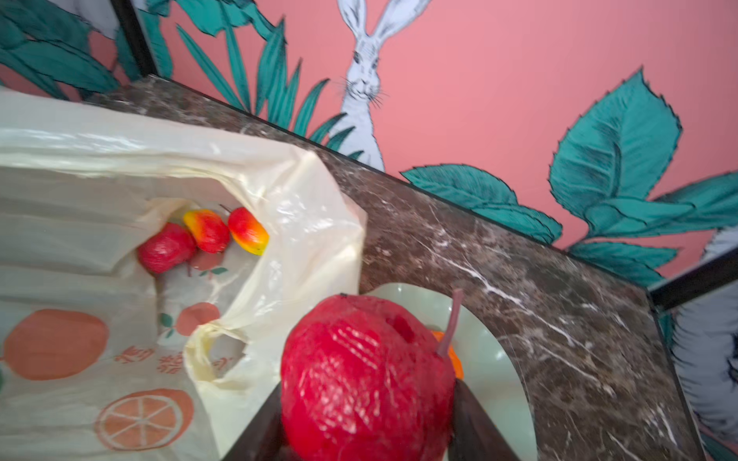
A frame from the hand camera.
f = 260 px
Of the two, the point at <134, 346> and the point at <532, 301>, the one nearest the camera is the point at <134, 346>.
Of the two, the point at <166, 292> and the point at <424, 126>, the one nearest the camera is the point at <166, 292>.
Of the two, the point at <71, 281> and the point at <57, 82>, the one nearest the camera is the point at <71, 281>.
